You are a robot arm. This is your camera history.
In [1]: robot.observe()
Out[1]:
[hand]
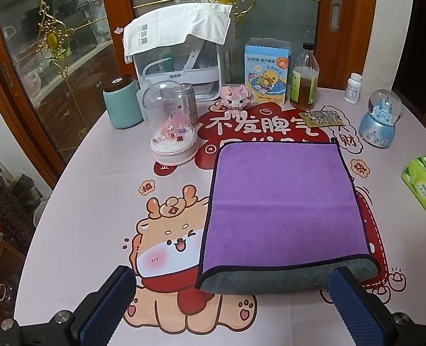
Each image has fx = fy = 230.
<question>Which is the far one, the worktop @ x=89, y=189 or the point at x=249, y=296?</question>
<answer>the worktop @ x=89, y=189</answer>
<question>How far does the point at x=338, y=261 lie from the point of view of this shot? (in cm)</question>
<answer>30.3 cm</answer>
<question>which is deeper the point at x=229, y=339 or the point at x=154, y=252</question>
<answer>the point at x=154, y=252</answer>
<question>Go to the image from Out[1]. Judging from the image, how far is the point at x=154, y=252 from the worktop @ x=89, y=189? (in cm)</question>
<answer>24.5 cm</answer>
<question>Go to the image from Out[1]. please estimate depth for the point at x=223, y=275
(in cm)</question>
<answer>31.0 cm</answer>
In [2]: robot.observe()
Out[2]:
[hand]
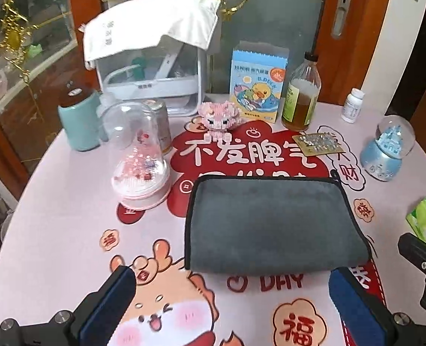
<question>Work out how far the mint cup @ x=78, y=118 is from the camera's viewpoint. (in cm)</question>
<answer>43.1 cm</answer>
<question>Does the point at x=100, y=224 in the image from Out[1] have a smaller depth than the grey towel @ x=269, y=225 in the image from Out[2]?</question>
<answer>no</answer>
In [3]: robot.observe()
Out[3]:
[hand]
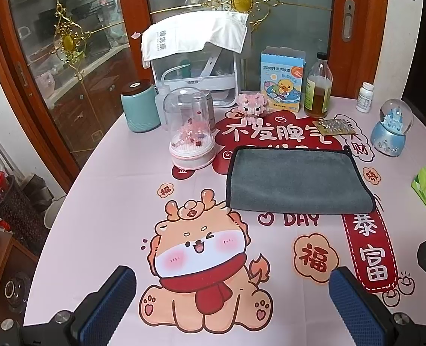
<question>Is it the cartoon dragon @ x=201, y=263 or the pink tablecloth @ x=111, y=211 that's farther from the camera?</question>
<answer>the pink tablecloth</answer>
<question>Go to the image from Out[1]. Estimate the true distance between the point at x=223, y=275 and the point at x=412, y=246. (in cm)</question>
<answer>36.9 cm</answer>
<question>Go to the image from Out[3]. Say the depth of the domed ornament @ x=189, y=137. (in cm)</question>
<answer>48.9 cm</answer>
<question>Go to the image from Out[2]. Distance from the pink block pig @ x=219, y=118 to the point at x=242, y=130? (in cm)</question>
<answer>9.0 cm</answer>
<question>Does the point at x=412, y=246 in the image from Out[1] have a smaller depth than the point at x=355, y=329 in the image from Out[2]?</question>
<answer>no</answer>
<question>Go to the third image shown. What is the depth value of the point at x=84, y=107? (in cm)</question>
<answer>96.9 cm</answer>
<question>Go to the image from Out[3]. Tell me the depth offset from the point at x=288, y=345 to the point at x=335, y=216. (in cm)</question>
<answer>14.4 cm</answer>
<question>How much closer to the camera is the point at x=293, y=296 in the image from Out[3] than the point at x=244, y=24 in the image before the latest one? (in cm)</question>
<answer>25.0 cm</answer>
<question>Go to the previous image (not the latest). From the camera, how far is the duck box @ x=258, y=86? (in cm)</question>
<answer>50.3 cm</answer>
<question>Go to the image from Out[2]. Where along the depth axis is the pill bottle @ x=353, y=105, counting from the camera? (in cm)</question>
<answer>55.0 cm</answer>
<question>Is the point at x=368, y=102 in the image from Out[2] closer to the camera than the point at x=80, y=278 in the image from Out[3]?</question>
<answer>no</answer>
